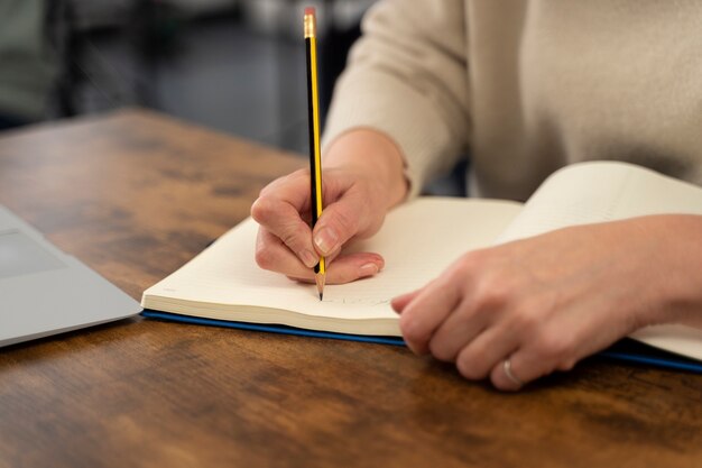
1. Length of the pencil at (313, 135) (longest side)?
Looks like 6.9 inches.
